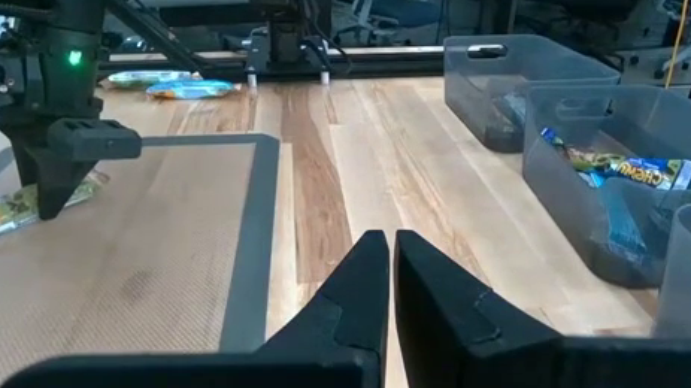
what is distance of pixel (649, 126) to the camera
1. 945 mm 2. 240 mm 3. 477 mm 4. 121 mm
3. 477 mm
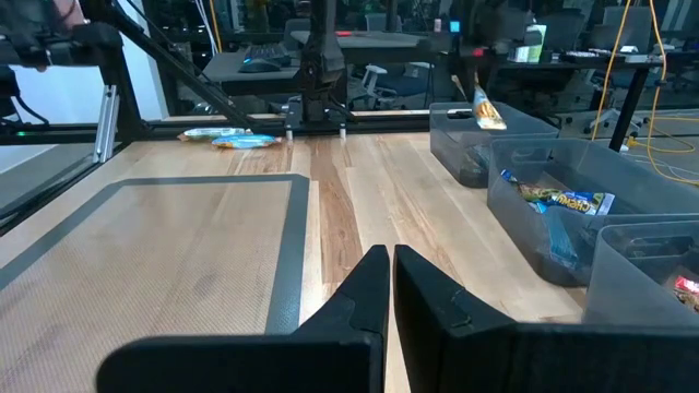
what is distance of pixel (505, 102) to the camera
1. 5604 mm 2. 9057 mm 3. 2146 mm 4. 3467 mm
4. 3467 mm
